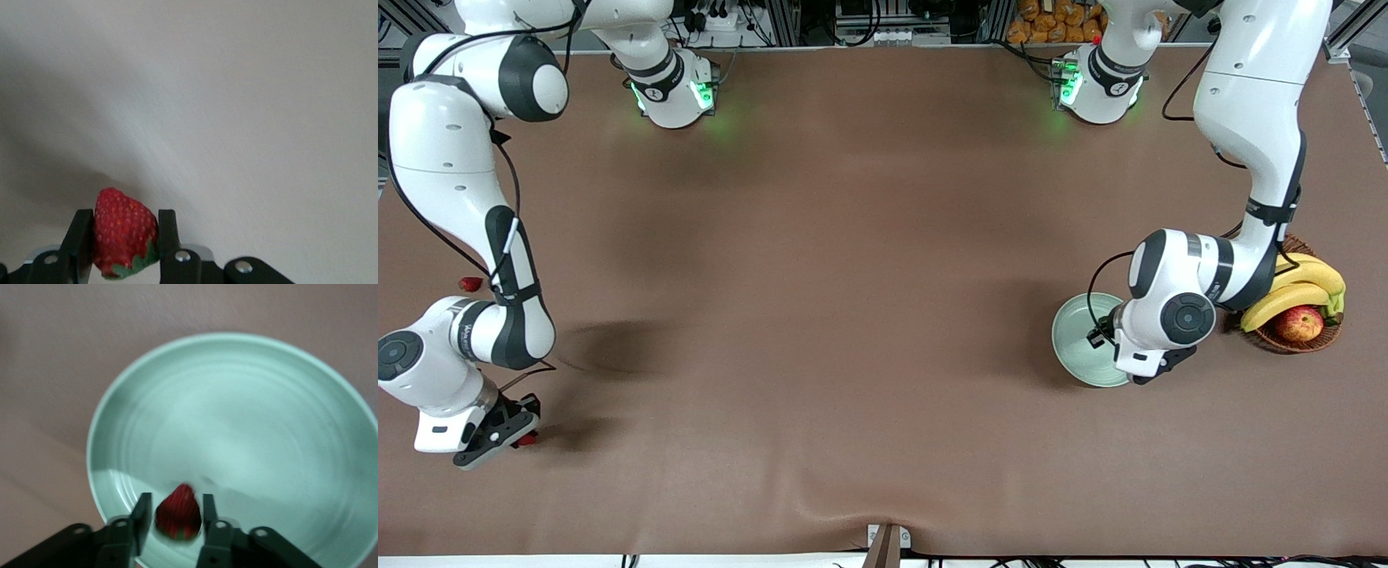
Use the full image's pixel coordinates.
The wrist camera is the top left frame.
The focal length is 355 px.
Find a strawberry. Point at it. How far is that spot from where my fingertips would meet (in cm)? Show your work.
Where the fingertips would meet: pixel (126, 229), depth: about 16.4 cm
Strawberry: pixel (122, 231), depth: about 13.6 cm
Ahead = object depth - fingertip depth = 13.6 - 16.4 = -2.8 cm
Right of the fingertips: about 0.1 cm
Down from the fingertips: about -0.9 cm
Straight-line distance = sqrt(ahead^2 + right^2 + down^2) = sqrt((-2.8)^2 + 0.1^2 + (-0.9)^2) = 2.9 cm
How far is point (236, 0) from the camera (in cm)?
18.6
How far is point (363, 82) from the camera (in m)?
0.206
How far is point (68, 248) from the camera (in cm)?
12.6
